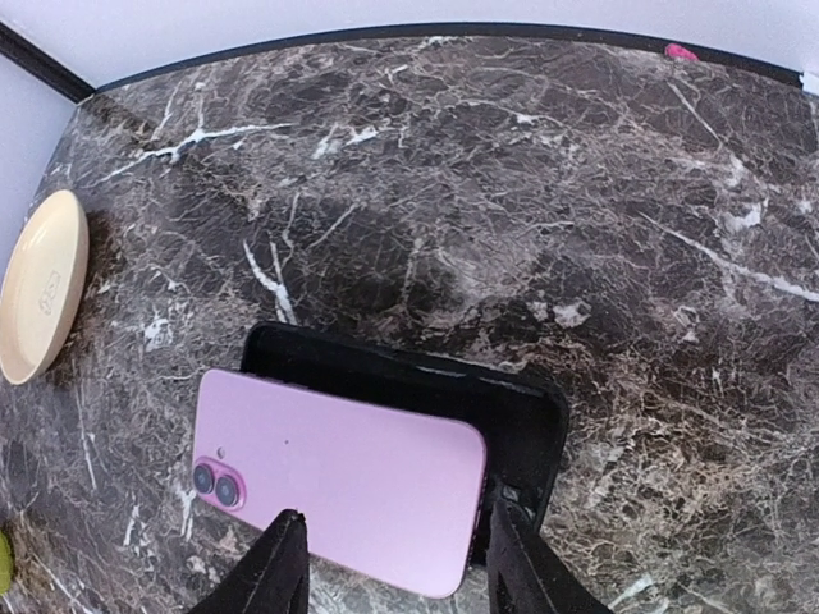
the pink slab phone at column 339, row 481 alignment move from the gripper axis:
left by 23mm; down by 43mm
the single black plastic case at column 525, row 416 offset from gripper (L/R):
right by 44mm
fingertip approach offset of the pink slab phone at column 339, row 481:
54mm
